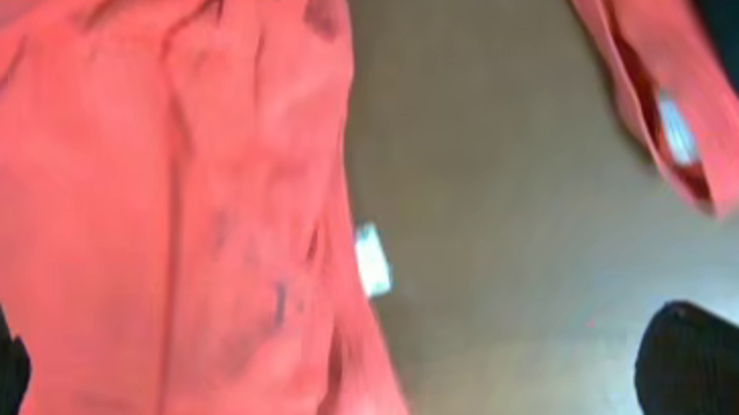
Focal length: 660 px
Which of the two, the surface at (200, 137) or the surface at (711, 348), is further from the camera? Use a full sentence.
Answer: Between the surface at (200, 137) and the surface at (711, 348), the more distant from the lens is the surface at (200, 137).
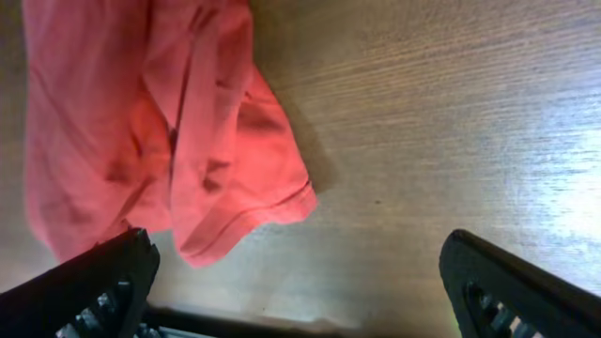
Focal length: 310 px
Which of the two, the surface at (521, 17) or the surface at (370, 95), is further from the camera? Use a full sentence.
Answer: Between the surface at (521, 17) and the surface at (370, 95), the more distant from the lens is the surface at (370, 95).
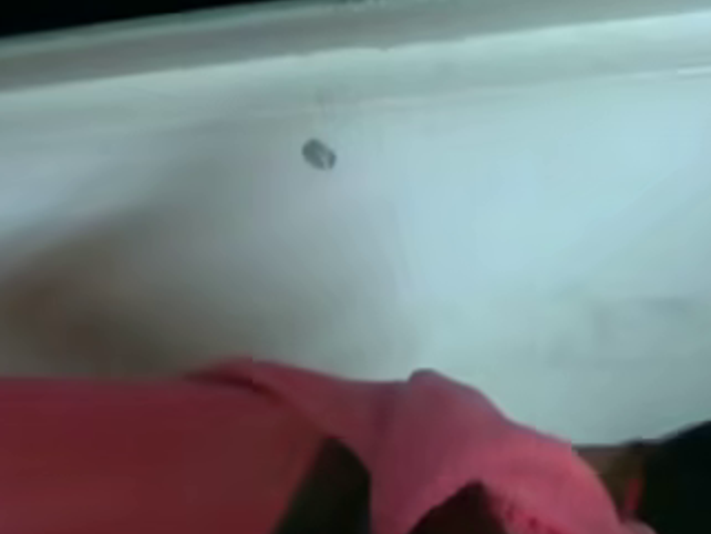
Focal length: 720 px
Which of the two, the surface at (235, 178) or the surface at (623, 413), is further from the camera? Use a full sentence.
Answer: Between the surface at (235, 178) and the surface at (623, 413), the more distant from the lens is the surface at (623, 413).
